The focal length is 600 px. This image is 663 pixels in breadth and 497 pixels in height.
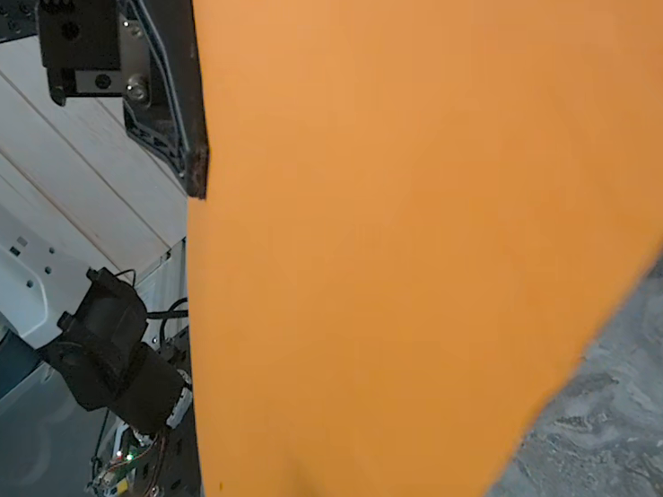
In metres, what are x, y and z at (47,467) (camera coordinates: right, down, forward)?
(-0.325, 0.229, 0.677)

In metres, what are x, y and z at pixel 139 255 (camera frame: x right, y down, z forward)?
(-0.289, 0.006, 0.870)

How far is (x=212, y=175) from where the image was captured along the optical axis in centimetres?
16.5

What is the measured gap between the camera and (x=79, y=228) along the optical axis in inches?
32.68

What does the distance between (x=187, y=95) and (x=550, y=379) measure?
136 mm

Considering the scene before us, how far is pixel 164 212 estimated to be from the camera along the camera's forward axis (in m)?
0.845

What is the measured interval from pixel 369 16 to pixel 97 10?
0.146 meters

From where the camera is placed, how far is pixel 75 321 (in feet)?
1.490

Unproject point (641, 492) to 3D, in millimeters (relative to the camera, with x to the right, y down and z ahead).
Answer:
(140, 103, 309)

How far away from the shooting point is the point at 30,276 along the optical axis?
44.0 centimetres

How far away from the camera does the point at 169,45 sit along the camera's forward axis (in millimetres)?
170

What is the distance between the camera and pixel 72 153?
77.4cm

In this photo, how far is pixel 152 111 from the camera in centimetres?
19.0

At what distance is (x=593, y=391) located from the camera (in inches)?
13.90
